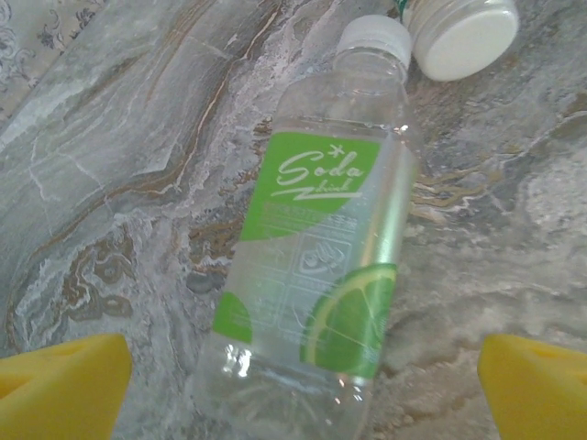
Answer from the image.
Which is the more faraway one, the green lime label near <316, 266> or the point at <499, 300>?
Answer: the point at <499, 300>
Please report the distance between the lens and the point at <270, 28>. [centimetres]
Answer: approximately 21.3 cm
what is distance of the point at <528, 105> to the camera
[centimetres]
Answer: approximately 16.7 cm
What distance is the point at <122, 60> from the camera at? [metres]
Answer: approximately 0.233 m
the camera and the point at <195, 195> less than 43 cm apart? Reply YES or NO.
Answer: YES
